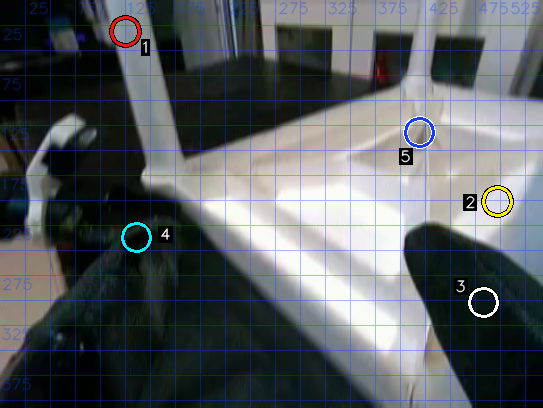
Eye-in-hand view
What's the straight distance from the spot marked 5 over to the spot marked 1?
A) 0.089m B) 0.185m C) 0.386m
C
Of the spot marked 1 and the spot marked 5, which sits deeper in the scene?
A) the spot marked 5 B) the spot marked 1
A
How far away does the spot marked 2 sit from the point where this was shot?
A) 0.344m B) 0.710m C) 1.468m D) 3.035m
A
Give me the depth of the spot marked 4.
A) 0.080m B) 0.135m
A
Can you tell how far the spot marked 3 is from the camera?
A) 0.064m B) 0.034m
A
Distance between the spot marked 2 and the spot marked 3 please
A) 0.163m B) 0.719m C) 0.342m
C
